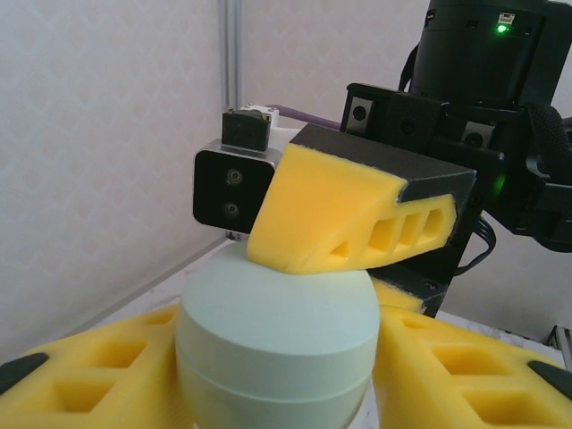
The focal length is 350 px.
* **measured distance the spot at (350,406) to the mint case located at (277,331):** 24 millimeters
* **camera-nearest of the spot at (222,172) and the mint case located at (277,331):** the mint case located at (277,331)
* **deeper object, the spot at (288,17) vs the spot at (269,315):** the spot at (288,17)
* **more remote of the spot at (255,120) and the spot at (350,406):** the spot at (255,120)
